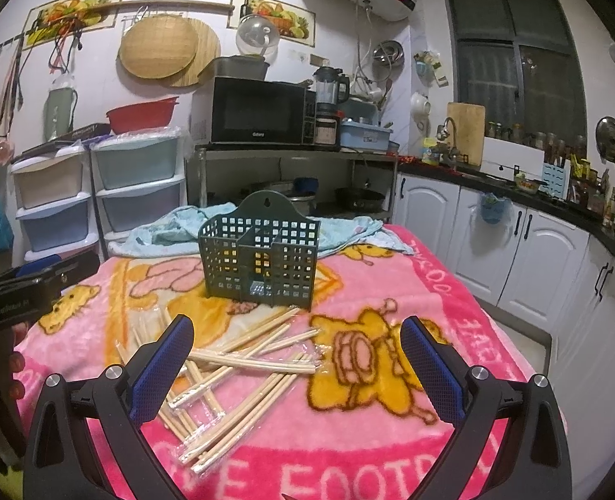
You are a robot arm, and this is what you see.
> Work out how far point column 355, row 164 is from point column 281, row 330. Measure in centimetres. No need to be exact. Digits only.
159
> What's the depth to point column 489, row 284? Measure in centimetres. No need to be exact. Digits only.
114
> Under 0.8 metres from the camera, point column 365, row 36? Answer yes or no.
no
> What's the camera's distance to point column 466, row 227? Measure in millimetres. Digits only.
1195
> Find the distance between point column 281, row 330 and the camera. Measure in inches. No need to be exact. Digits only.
13
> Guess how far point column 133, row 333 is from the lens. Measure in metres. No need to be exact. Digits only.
0.28
